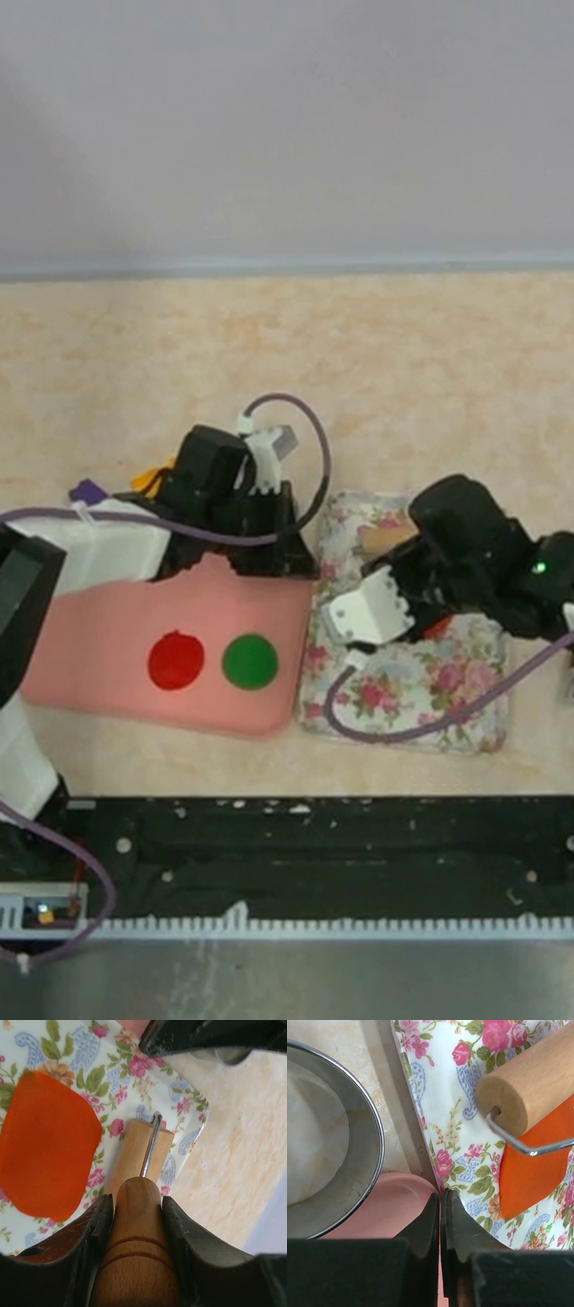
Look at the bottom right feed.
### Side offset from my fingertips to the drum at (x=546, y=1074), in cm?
right by 5.4

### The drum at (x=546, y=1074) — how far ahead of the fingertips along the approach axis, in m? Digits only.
0.043

